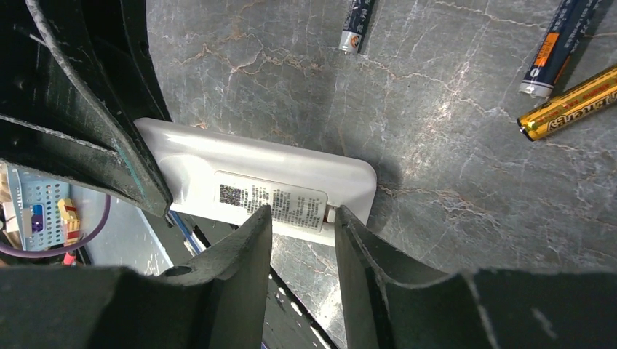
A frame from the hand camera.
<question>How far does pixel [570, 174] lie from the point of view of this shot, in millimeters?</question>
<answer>I'd estimate 110 millimeters.</answer>
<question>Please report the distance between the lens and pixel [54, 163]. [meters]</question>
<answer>Depth: 0.151 meters.</answer>
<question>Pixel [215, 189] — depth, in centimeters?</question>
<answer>It's about 15.6 centimeters away.</answer>
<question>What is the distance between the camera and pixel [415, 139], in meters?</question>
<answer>0.147 meters, roughly.</answer>
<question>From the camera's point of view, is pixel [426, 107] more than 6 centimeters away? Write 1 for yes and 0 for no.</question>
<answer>1</answer>
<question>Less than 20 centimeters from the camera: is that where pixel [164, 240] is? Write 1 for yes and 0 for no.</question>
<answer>0</answer>
